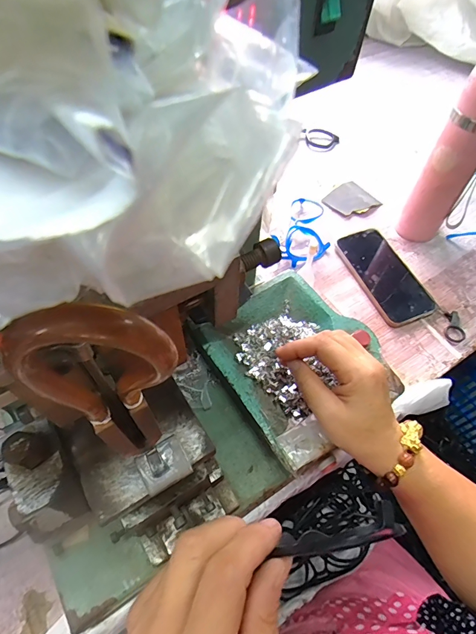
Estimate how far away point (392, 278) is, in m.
0.522
